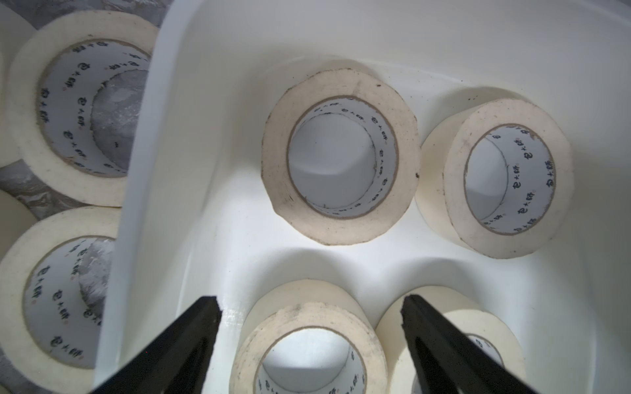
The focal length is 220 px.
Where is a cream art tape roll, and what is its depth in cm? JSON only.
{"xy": [496, 184], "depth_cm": 20.8}
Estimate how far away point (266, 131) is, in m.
0.145
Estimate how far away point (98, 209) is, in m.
0.139
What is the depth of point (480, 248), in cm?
16.7
